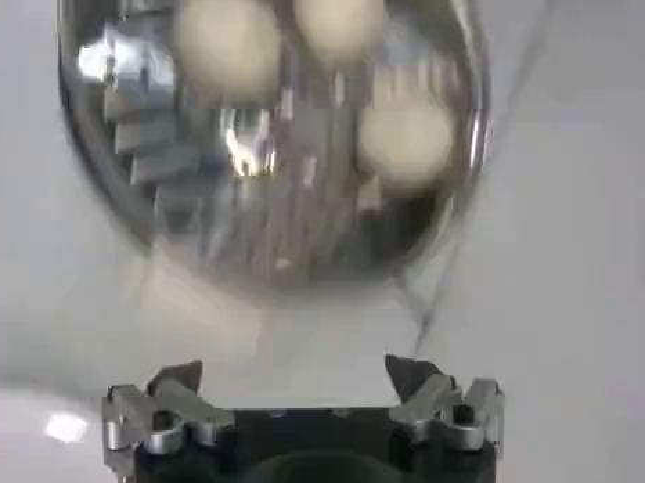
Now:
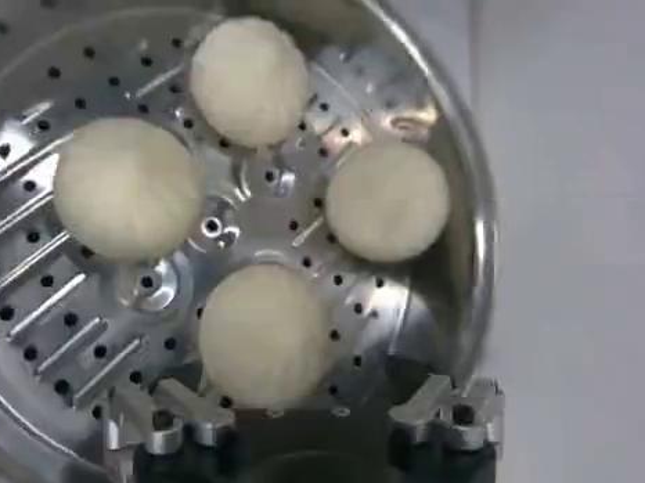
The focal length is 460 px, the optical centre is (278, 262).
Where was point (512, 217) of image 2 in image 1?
[498, 216]
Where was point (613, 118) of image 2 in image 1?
[606, 157]
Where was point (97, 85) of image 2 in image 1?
out of view
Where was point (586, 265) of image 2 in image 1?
[539, 263]
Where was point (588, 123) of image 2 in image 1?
[586, 157]
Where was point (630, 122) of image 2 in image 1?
[616, 163]
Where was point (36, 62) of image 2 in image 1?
out of view
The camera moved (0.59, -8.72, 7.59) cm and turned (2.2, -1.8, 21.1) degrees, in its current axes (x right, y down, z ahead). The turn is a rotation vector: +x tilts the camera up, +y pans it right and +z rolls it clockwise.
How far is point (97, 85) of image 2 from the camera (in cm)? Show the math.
In image 1: out of view, so can't triangulate
Depth ≈ 26.5 cm
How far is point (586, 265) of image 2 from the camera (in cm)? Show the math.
In image 1: (539, 263)
Lens distortion: small
Corrected for the turn = (539, 263) rotated by (-2.2, 1.8, -21.1) degrees = (543, 182)
Parallax in y = 182 − 265 = -83 px
Pixels from centre = 182 − 262 = -80 px
Depth = (focal length × move down − pixels from centre × move ahead) ÷ parallax = (460 × (-8.72) − (-80) × 7.59) ÷ (-83) = (-4011.2 − (-607.2)) ÷ (-83) = -3404 ÷ (-83) = 41.0 cm
